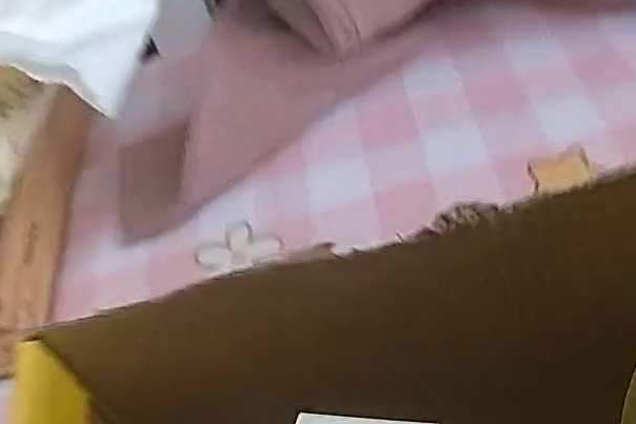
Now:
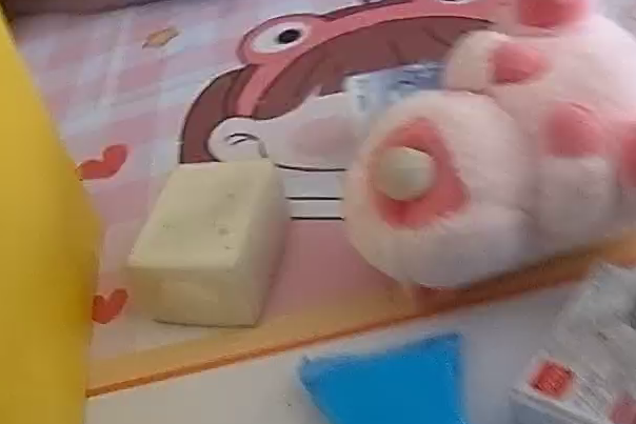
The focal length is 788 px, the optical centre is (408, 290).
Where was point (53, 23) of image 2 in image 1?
[533, 18]
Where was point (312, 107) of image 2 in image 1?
out of view
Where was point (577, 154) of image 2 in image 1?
out of view
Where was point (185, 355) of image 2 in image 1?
out of view
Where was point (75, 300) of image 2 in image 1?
out of view
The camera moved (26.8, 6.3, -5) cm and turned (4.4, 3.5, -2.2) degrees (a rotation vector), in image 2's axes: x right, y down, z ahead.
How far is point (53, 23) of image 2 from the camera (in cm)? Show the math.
Same point in image 1: (533, 18)
Lens distortion: too large to triangulate
Depth ≈ 44.1 cm
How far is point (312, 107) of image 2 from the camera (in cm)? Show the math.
Same point in image 1: out of view, so can't triangulate
Depth ≈ 32.7 cm
